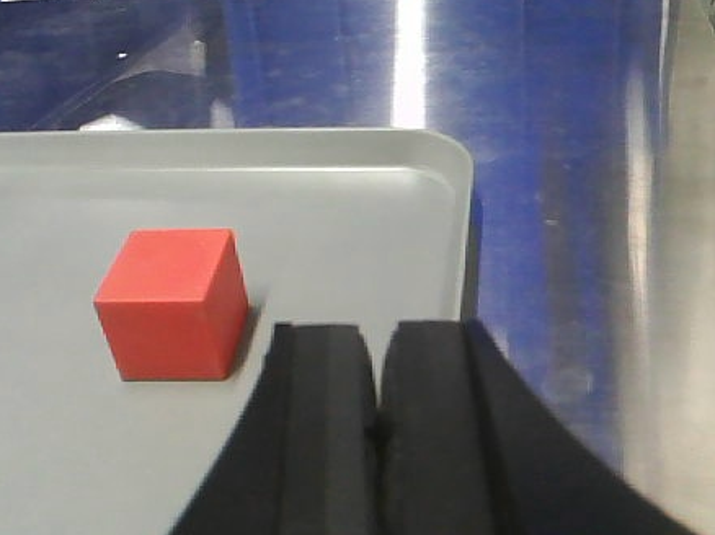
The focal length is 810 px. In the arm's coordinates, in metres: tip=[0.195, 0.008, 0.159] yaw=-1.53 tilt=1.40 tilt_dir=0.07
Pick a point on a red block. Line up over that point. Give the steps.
Red block: pixel (173, 305)
Spot straight below the gripper: (379, 357)
Gap right in the image ≈ -0.073 m
Gap up in the image ≈ 0.100 m
Image right, in the arm's axes = (cos(yaw), sin(yaw)) = (cos(-1.53), sin(-1.53)) = (0.041, -0.999)
Image up, in the arm's axes = (-sin(yaw), cos(yaw)) = (0.999, 0.041)
Move = gap right × image right + gap up × image up = -0.073 × (0.041, -0.999) + 0.100 × (0.999, 0.041) = (0.097, 0.077) m
New position = tip + move = (0.195, 0.008) + (0.097, 0.077) = (0.292, 0.085) m
Length of the move = √(0.097² + 0.077²) = 0.124 m
Lined up to begin with (within 0.02 m)? 0.124 ≥ 0.02, so no
